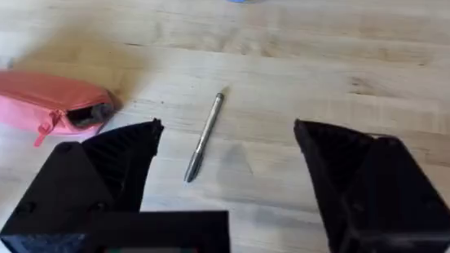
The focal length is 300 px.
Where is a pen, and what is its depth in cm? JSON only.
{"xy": [205, 135], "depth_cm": 45.1}
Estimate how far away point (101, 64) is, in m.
0.501
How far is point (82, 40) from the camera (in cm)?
51.4
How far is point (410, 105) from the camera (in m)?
0.440
